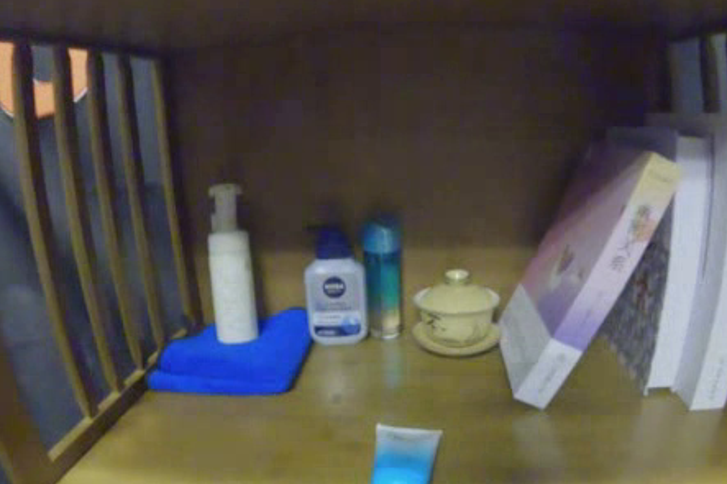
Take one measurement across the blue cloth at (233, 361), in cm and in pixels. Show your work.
True size: about 16.1 cm
Edge pixels: (149, 379), (309, 345)
Size in the image = sqrt((309 - 149)^2 + (379 - 345)^2) = 164 px
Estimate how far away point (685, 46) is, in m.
0.386
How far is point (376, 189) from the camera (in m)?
0.533
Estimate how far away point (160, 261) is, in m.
0.540
